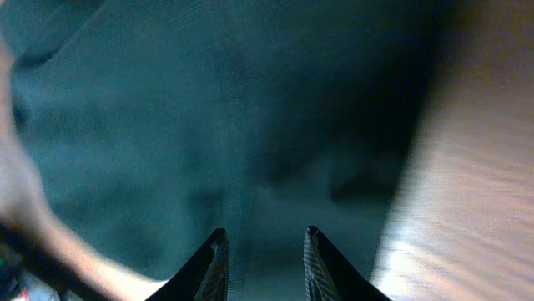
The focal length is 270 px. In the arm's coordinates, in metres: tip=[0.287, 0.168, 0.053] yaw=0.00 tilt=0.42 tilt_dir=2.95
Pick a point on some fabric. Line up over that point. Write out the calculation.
Fabric: pixel (218, 113)
Going straight down, the gripper lands at: (311, 176)
Gap right in the picture ≈ -0.058 m
Gap up in the picture ≈ 0.030 m
Picture right, in the arm's axes = (cos(yaw), sin(yaw)) = (cos(0.00), sin(0.00)) = (1.000, 0.000)
Picture up, in the arm's axes = (-sin(yaw), cos(yaw)) = (0.000, 1.000)
Move = gap right × picture right + gap up × picture up = -0.058 × (1.000, 0.000) + 0.030 × (0.000, 1.000) = (-0.058, 0.030) m
Goal = tip + move = (0.287, 0.168) + (-0.058, 0.030) = (0.229, 0.198) m
Distance to move = √((-0.058)² + 0.030²) = 0.065 m
Lined up already (within 0.02 m)? 0.065 ≥ 0.02, so no
